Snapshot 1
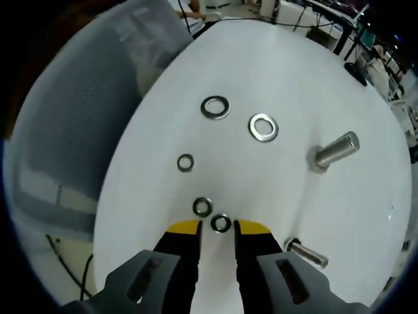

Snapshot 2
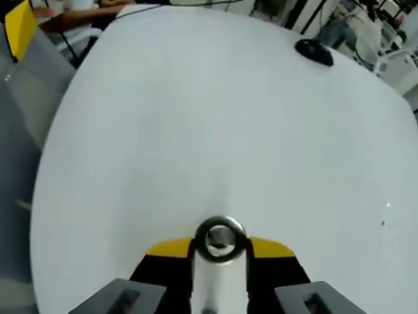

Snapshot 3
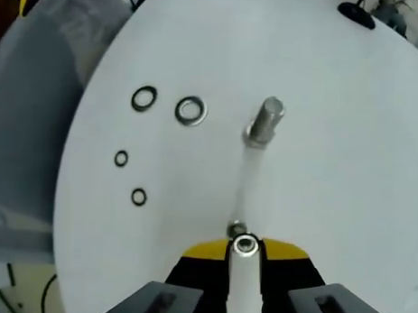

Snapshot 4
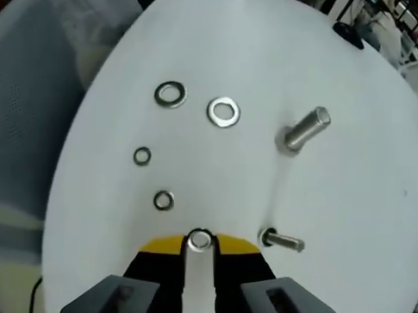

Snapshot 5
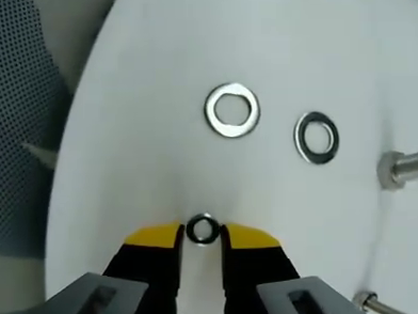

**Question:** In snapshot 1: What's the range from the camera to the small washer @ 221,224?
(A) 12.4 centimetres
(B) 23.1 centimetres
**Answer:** (A)

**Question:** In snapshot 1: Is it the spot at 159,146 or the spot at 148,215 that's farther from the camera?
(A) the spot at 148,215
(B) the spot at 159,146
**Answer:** (B)

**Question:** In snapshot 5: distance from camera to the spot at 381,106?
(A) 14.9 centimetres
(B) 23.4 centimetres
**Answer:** (A)

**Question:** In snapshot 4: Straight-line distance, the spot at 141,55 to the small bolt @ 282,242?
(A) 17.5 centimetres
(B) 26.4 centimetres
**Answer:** (B)

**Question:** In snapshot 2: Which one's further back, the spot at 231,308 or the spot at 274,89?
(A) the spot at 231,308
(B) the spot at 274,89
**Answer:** (B)

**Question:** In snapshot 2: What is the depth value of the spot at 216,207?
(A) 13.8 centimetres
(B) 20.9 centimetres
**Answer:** (B)

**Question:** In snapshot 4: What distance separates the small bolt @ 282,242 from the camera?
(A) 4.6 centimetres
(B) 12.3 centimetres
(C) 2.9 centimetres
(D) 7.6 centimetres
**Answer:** (B)

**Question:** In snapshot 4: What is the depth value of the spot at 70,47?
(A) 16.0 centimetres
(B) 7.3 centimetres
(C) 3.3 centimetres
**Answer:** (A)

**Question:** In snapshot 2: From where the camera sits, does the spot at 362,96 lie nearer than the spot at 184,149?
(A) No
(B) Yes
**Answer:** (A)

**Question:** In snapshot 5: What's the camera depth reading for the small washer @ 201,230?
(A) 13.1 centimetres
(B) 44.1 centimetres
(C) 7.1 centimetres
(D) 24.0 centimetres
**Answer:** (A)

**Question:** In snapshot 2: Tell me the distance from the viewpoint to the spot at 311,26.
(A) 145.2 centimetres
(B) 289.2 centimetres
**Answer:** (A)

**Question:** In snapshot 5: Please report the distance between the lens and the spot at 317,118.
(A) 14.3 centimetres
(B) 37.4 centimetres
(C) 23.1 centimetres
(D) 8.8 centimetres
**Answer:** (A)

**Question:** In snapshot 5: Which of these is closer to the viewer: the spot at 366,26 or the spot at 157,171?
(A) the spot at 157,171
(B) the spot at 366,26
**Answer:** (A)

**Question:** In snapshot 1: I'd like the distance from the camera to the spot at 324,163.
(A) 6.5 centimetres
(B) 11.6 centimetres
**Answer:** (B)

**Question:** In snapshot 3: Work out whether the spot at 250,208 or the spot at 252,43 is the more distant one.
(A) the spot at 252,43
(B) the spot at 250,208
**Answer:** (A)

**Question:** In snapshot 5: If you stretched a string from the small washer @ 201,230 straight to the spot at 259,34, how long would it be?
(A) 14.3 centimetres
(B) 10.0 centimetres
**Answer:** (A)

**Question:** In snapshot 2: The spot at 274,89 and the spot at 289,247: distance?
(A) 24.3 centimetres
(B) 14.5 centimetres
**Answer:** (A)

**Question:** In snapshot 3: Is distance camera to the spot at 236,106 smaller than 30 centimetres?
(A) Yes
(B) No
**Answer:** (A)

